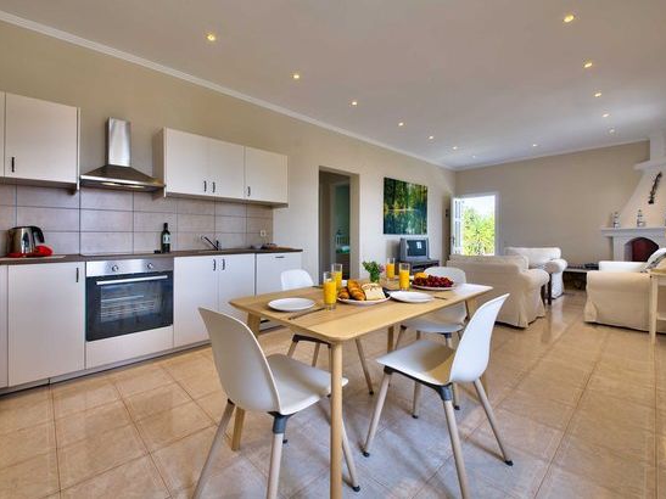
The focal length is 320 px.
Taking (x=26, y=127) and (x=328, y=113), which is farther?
(x=328, y=113)

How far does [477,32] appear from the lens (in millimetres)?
2617

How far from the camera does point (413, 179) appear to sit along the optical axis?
6.48 meters

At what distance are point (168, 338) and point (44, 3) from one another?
2.61 m

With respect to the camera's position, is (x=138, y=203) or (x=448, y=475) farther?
(x=138, y=203)

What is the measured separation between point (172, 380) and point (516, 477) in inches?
85.7

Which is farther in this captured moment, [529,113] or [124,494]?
[529,113]

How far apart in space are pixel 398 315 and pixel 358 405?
3.15ft

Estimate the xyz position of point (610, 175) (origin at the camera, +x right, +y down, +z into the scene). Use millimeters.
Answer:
(5054, -1344, 5968)

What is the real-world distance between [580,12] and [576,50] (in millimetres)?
586

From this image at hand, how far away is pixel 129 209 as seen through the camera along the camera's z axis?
9.46 ft

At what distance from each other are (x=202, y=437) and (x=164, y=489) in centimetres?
35

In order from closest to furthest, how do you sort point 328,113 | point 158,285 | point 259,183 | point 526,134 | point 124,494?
point 124,494 < point 158,285 < point 259,183 < point 328,113 < point 526,134

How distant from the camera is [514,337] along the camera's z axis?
3320mm

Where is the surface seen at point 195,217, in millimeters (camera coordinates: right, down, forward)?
(-1434, -335, 3296)

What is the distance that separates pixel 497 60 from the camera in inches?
119

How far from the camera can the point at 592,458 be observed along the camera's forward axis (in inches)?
60.6

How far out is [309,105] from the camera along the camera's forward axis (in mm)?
3983

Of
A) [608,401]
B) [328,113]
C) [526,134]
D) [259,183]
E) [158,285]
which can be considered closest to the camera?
[608,401]

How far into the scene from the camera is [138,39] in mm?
2624

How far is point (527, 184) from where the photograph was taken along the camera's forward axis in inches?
271

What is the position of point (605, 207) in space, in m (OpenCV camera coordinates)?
(5.03, -0.78, 6.05)

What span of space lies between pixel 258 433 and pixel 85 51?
3.27m
